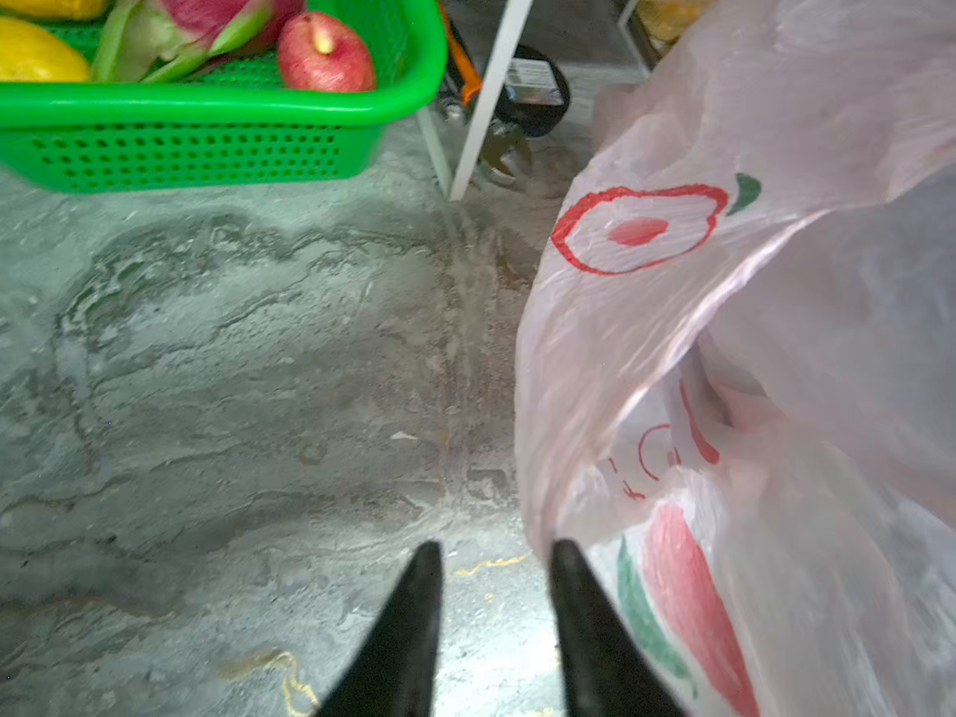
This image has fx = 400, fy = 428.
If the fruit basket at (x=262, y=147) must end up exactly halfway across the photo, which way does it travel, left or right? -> right
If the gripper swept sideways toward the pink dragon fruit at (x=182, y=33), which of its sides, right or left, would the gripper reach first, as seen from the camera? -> right
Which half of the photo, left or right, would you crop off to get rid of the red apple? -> left
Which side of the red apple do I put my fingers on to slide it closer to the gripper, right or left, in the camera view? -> left
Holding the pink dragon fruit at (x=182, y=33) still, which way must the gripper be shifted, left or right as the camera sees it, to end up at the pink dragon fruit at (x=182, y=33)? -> left
